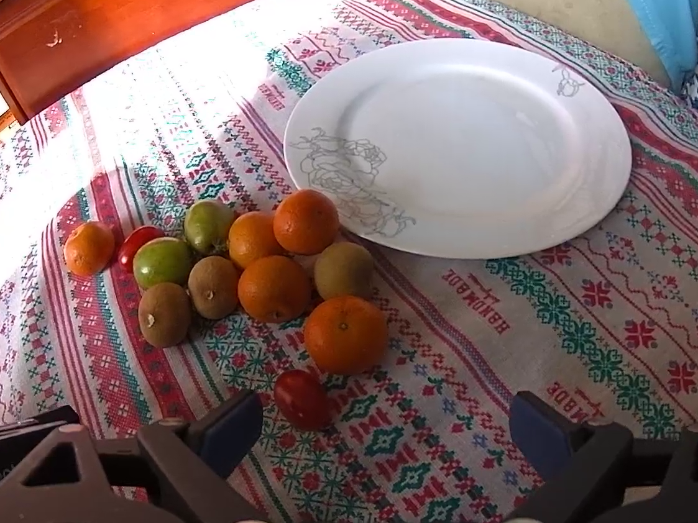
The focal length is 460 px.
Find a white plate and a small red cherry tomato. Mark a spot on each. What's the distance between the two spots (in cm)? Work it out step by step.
White plate: at (439, 146), depth ≈ 25.6 cm
Small red cherry tomato: at (304, 404), depth ≈ 17.2 cm
Difference in the image plane ≈ 14.0 cm
Depth difference = 25.6 - 17.2 = 8.4 cm
Straight-line distance = √(difference in the image plane² + depth difference²) = √(14.0² + 8.4²) = 16.3 cm
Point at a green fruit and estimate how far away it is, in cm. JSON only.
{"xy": [163, 259], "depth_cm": 20.4}
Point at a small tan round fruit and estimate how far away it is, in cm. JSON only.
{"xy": [163, 312], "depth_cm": 19.0}
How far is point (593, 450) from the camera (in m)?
0.08
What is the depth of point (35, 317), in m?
0.21
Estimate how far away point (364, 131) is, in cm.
26.7
